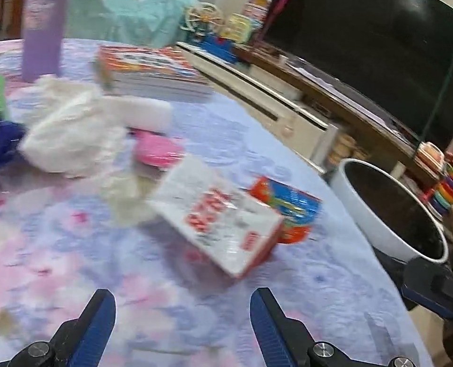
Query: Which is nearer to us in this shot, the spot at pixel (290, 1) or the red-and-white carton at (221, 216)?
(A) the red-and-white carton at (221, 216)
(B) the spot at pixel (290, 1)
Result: (A)
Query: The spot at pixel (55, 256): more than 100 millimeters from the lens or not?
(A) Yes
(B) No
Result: (A)
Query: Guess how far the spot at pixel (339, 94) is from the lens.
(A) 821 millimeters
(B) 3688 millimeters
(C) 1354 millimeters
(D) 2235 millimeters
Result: (C)
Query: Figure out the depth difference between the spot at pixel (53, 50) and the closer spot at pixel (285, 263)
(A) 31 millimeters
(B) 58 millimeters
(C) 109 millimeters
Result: (C)
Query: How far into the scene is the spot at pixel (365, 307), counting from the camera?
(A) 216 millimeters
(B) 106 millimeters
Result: (A)
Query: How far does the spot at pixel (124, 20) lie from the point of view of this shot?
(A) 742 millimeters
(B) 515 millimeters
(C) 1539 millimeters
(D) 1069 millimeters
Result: (C)
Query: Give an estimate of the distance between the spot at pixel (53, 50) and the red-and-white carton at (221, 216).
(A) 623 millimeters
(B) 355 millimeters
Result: (B)
